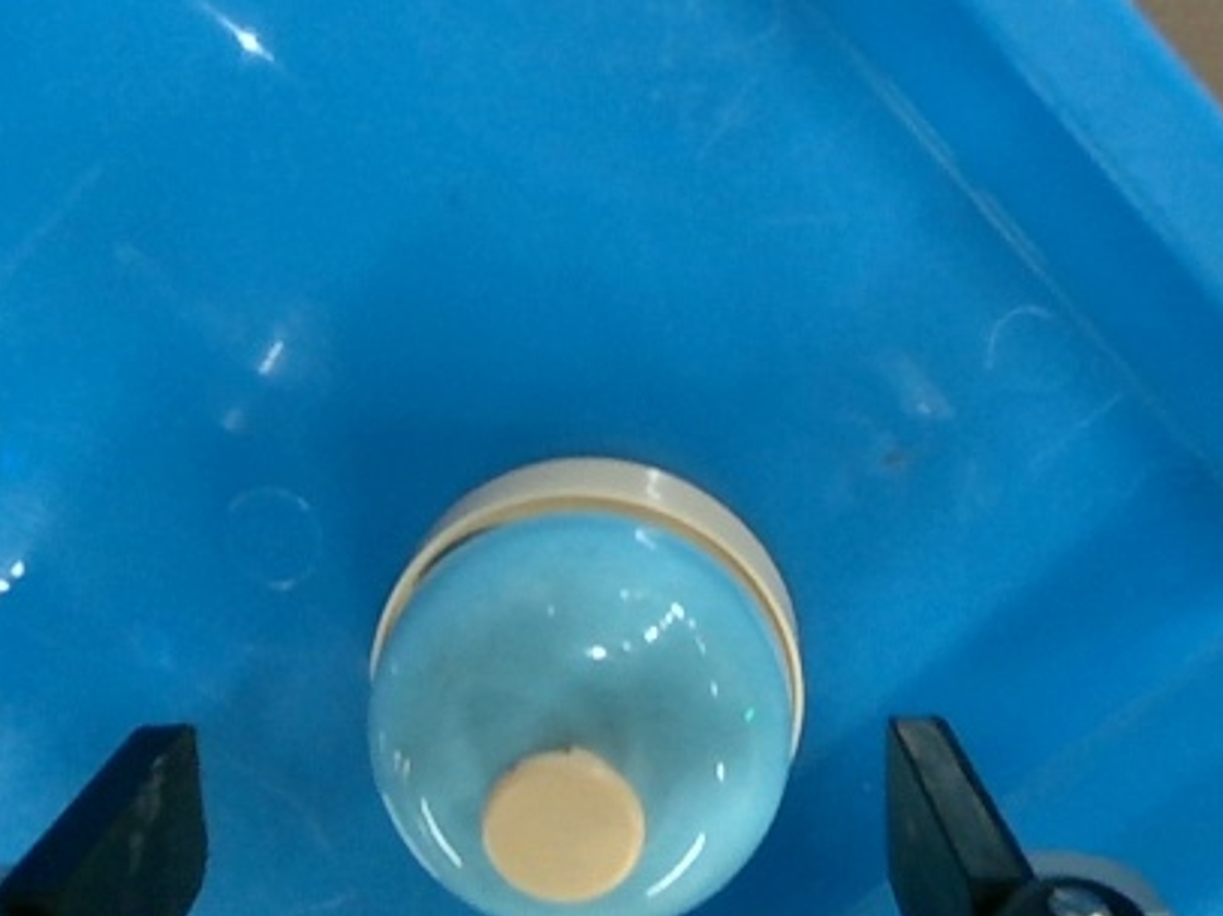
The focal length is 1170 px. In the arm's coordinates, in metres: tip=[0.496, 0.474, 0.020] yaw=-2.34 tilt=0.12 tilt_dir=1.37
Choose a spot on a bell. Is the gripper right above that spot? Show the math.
Bell: at (588, 682)
Where the gripper would land: (540, 742)
Offset right in the picture ~ 0.009 m
Offset up in the picture ~ 0.015 m
Picture right, in the arm's axes = (cos(yaw), sin(yaw)) = (cos(-2.34), sin(-2.34)) = (-0.696, -0.718)
Picture up, in the arm's axes = (-sin(yaw), cos(yaw)) = (0.718, -0.696)
Move = offset right * picture right + offset up * picture up = 0.009 * (-0.696, -0.718) + 0.015 * (0.718, -0.696) = (0.005, -0.017) m
Target = tip + move = (0.496, 0.474) + (0.005, -0.017) = (0.501, 0.457) m
Length of the move = sqrt(0.005**2 + (-0.017)**2) = 0.018 m
Lined up (within 0.02 m)? 0.018 < 0.02, so yes
